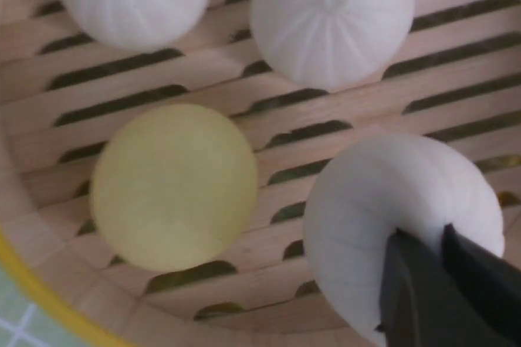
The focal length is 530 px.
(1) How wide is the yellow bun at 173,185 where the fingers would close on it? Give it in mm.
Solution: 58 mm
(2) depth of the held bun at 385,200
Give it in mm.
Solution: 113 mm
